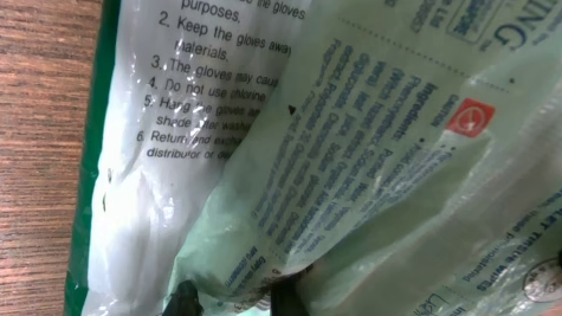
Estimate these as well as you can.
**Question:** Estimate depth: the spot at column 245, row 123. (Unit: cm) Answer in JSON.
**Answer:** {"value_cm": 8.2}

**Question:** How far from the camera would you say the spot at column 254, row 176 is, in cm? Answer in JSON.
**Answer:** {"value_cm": 8.1}

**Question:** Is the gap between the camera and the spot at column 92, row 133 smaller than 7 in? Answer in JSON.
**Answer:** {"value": true}

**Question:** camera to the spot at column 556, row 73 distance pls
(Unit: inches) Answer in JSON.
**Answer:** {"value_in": 2.7}

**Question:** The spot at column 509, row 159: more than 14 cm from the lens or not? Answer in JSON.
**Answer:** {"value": false}

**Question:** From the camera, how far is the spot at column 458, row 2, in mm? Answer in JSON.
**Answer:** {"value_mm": 63}

